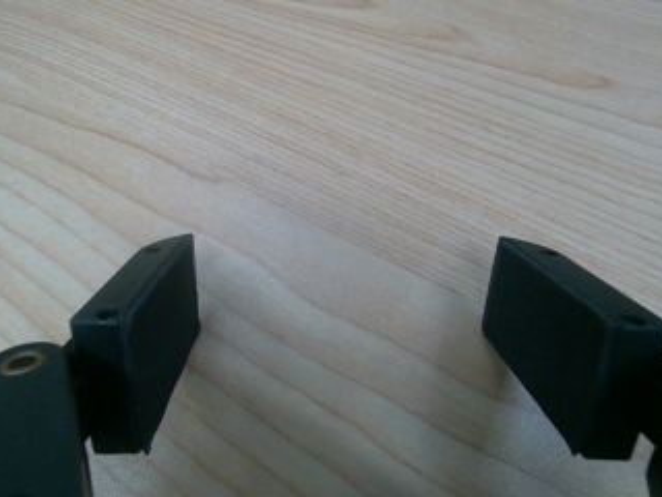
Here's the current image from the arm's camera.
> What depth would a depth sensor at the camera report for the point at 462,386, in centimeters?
10.2cm from the camera.
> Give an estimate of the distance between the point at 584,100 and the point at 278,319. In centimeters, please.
Roughly 12.0cm.
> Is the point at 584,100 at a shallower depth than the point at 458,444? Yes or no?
No
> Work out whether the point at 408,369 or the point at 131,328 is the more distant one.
The point at 408,369 is deeper.
